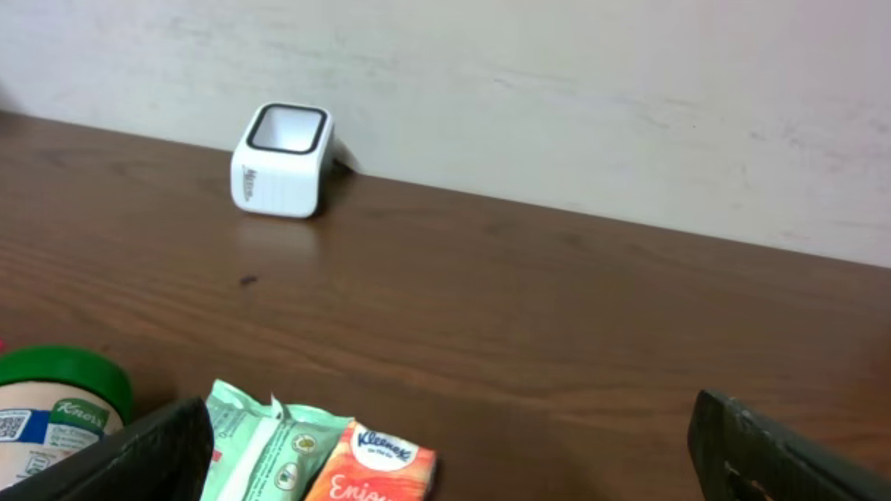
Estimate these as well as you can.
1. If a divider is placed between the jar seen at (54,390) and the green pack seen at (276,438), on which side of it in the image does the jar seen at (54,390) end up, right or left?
Left
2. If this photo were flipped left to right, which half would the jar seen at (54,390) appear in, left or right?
Right
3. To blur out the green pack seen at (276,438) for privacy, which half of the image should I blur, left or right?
Left
